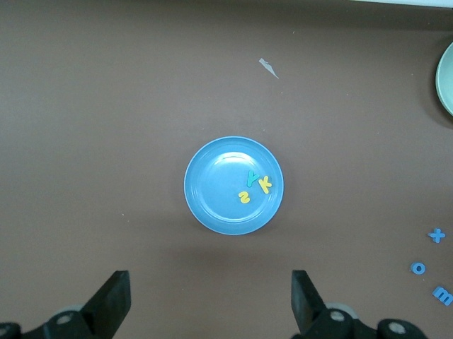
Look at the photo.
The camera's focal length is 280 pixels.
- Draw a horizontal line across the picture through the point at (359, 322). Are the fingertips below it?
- No.
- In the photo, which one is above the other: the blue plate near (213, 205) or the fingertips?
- The blue plate near (213, 205).
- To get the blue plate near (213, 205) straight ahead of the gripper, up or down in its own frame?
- Down.
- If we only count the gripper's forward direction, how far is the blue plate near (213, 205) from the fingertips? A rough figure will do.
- Around 40 cm.
